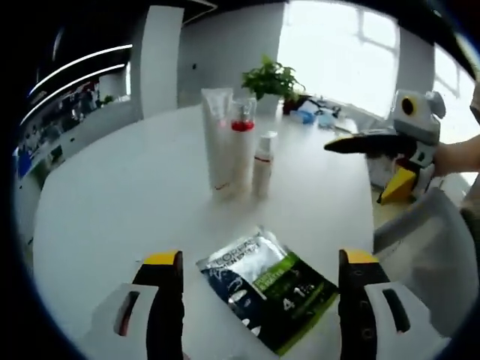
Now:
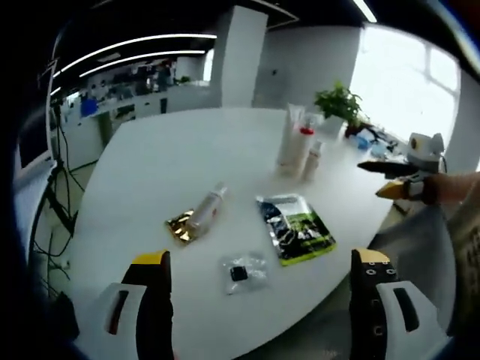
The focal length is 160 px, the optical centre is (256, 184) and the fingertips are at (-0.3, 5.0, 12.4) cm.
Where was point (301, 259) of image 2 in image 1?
[299, 336]
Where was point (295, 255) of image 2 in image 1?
[290, 335]
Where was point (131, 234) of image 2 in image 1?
out of view
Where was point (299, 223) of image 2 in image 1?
[278, 285]
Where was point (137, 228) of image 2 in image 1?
out of view
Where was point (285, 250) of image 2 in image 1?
[273, 335]
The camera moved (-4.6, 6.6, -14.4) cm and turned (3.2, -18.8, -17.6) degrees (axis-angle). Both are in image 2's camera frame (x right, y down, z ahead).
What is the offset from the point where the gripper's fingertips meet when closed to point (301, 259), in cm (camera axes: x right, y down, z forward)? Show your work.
In image 1: (299, 336)
Lens distortion: too large to triangulate
Depth ≈ 23.2 cm
Right of the camera ≈ 7.3 cm
Down from the camera ≈ 12.3 cm
Offset = (right, down, depth) - fingertips = (7.3, 12.3, 23.2) - (-0.3, 5.0, 12.4) = (7.6, 7.3, 10.8) cm
Between the fingers? no
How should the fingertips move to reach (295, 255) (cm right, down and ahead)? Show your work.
In image 1: (290, 335)
Lens distortion: too large to triangulate
Depth ≈ 23.8 cm
Right of the camera ≈ 6.5 cm
Down from the camera ≈ 11.6 cm
Offset = (right, down, depth) - fingertips = (6.5, 11.6, 23.8) - (-0.3, 5.0, 12.4) = (6.8, 6.6, 11.4) cm
Between the fingers? no
